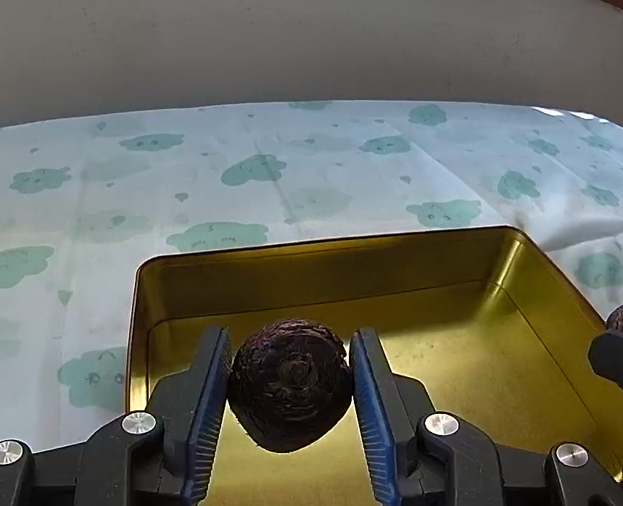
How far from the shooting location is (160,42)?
0.543 metres

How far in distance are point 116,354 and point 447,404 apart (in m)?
0.182

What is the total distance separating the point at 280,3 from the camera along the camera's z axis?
0.552 meters

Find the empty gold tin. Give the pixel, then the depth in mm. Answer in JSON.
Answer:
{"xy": [526, 312], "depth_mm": 272}

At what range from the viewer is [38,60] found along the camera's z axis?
50.3 cm

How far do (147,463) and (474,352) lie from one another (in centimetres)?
22.3

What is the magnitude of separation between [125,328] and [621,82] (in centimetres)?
106.0

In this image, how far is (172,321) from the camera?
9.78 inches

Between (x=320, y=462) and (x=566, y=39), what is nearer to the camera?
(x=320, y=462)

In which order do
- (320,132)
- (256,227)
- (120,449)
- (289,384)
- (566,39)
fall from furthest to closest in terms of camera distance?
(566,39) > (320,132) > (256,227) > (289,384) > (120,449)

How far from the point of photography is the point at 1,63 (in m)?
0.485

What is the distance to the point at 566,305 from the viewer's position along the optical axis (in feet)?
0.764

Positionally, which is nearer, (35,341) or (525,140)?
(35,341)

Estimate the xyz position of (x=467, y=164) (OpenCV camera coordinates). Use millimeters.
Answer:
(167, -92, 449)

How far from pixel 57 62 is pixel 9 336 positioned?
0.468 meters

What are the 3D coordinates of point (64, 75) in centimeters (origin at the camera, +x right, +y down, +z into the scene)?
(-35.1, -24.9, 52.8)

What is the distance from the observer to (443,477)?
0.071 meters

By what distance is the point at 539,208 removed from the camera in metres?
0.392
